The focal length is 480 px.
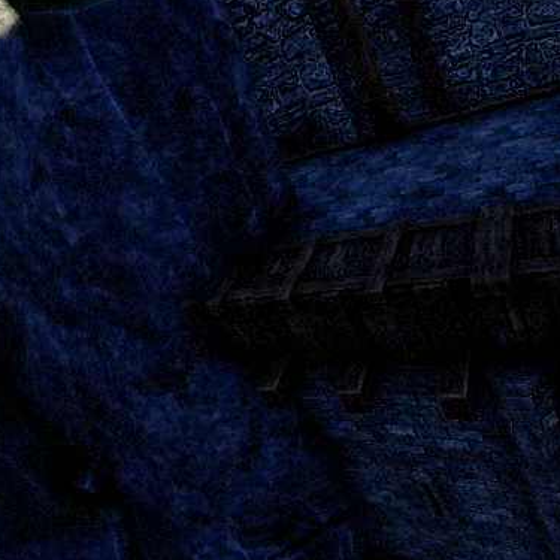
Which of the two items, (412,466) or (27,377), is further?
(27,377)

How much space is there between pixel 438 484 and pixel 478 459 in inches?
34.4

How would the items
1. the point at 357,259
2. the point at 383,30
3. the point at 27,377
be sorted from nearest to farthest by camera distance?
1. the point at 357,259
2. the point at 27,377
3. the point at 383,30

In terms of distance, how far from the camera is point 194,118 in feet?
18.8

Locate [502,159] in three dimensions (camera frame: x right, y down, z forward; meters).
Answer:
(2.55, -1.40, 5.28)

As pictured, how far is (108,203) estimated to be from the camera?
19.4ft

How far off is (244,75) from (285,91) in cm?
330

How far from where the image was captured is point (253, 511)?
22.4ft

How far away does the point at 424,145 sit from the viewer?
6.48 meters

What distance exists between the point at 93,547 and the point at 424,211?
6405 mm

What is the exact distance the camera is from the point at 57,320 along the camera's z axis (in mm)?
6714

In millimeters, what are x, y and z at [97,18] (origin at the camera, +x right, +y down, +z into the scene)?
(-2159, -3122, 5432)

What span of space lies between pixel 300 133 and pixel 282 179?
3652mm

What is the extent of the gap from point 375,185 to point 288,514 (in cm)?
472

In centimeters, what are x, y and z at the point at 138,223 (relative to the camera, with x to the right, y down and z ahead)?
(-174, -73, 590)

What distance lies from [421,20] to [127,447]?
901cm

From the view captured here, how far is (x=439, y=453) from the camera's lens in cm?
580

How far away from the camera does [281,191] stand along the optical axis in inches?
246

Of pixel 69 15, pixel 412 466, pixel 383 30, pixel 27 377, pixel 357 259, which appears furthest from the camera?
pixel 383 30

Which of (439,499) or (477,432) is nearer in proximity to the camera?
(477,432)

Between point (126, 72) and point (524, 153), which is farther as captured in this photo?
point (126, 72)

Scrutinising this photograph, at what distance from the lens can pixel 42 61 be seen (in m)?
5.55

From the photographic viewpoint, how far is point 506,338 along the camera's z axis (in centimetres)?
424
